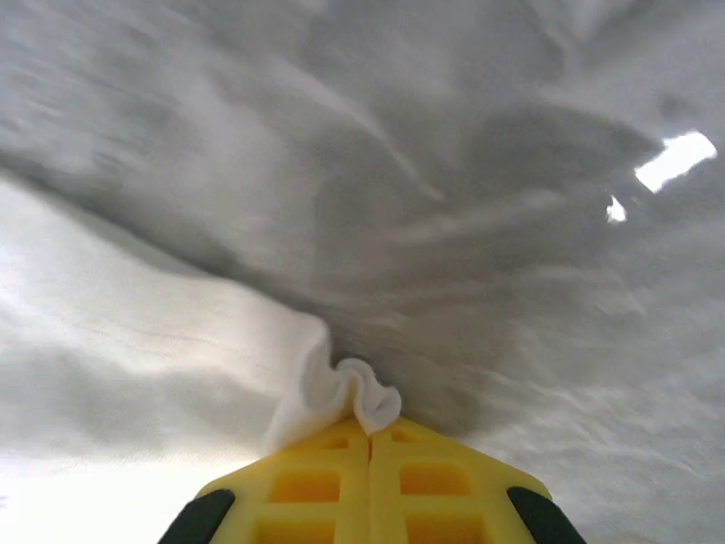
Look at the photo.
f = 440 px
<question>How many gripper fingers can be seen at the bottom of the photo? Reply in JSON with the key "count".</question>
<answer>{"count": 2}</answer>
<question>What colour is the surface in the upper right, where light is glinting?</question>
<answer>The surface there is grey.</answer>
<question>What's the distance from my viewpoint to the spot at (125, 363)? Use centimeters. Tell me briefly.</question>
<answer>It's 9.2 centimeters away.</answer>
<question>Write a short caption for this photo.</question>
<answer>Gripper pinching the edge of a cloth</answer>
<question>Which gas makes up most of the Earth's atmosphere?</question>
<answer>Nitrogen</answer>
